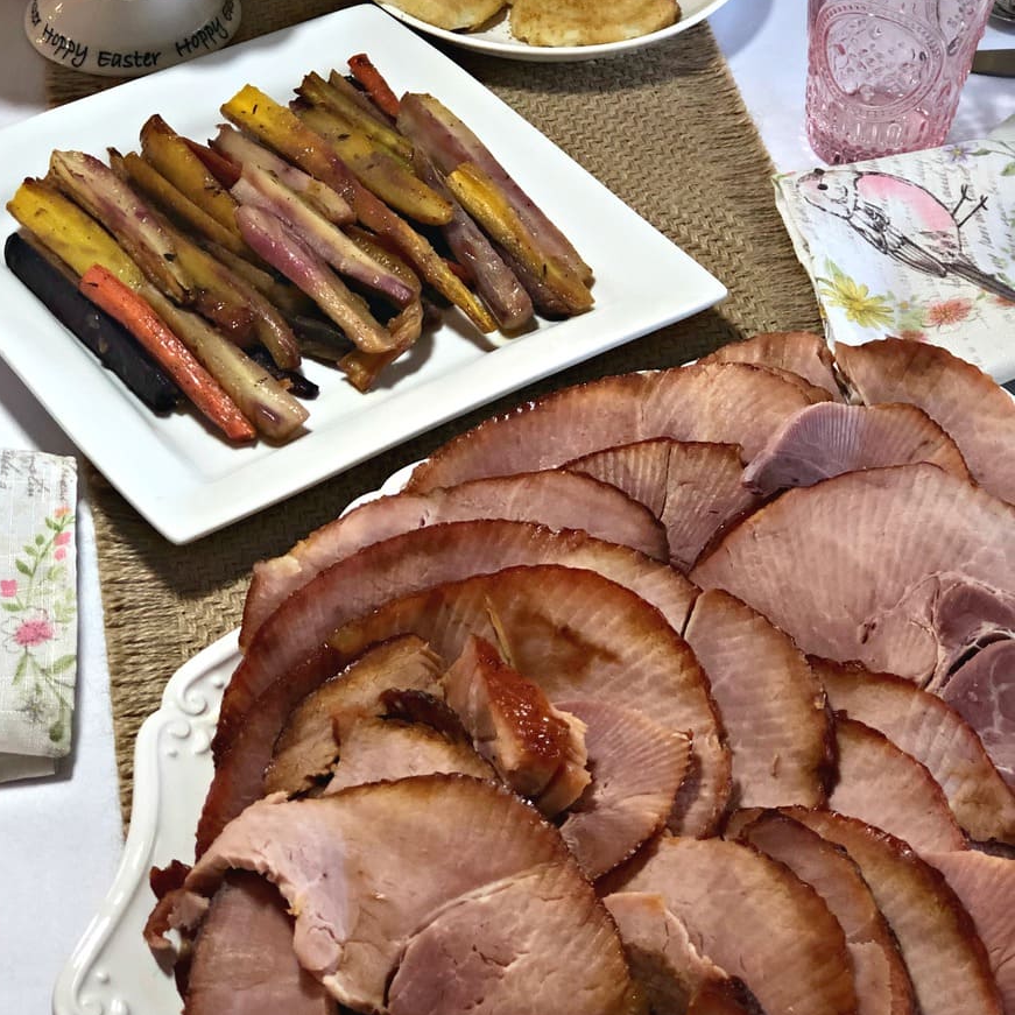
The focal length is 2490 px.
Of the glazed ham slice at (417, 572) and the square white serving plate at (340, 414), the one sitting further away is the square white serving plate.
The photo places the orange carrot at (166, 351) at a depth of 995 mm.
